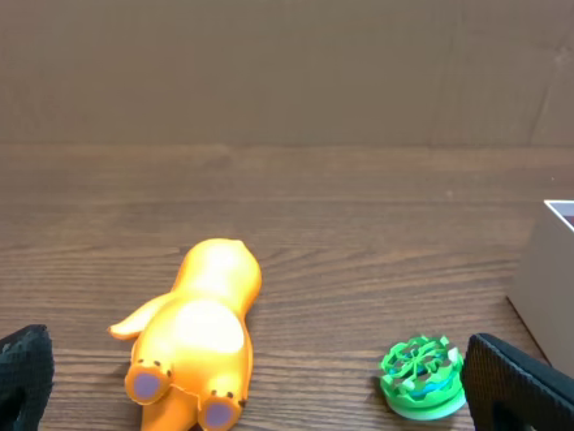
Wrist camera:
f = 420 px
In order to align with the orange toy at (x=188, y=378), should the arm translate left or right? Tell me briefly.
The orange toy? left.
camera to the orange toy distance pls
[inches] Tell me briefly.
The camera is 8.6 inches from the orange toy.
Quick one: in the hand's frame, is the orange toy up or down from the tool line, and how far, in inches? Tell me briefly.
Move 4.2 inches down.
